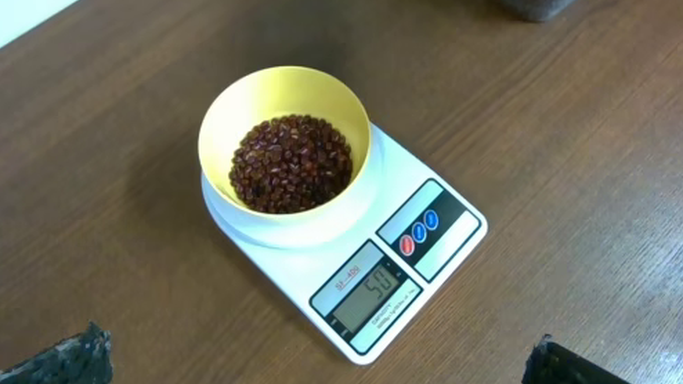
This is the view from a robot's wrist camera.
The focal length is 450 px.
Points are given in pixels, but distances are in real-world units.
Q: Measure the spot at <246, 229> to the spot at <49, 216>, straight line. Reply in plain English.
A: ~7.3 inches
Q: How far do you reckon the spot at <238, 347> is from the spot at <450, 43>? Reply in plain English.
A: My estimate is 13.7 inches.
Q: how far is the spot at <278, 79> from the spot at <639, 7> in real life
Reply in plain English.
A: That's roughly 15.8 inches.
